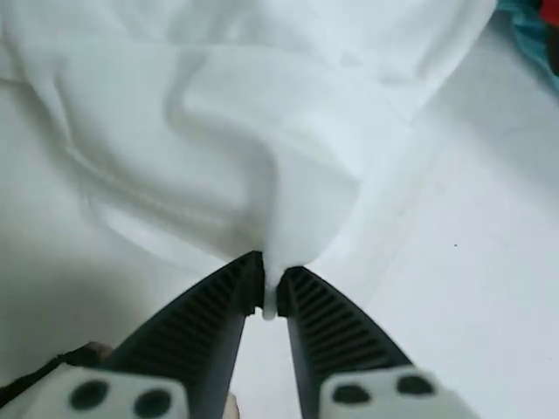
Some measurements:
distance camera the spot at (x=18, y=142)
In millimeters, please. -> 149 millimeters
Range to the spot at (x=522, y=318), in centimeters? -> 18.9 centimeters
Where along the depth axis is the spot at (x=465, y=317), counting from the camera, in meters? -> 0.186 meters
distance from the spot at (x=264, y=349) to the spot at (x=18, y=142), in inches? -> 5.2 inches
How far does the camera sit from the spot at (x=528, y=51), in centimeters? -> 14.0 centimeters
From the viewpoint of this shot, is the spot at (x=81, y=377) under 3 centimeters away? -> no
